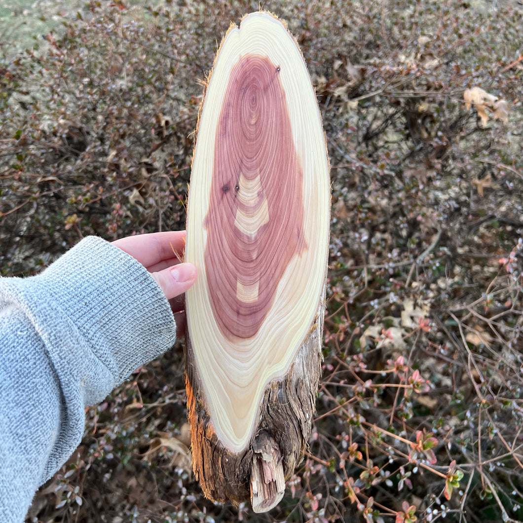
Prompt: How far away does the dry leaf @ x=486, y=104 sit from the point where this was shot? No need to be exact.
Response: ~22 inches

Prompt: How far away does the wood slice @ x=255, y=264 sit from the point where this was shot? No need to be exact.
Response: ~16 inches

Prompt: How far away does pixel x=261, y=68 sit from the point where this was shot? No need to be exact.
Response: ~17 inches

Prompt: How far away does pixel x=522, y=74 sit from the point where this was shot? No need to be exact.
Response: ~23 inches

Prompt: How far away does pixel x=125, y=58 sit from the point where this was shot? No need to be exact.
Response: ~27 inches

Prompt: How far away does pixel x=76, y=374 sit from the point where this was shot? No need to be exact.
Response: ~14 inches

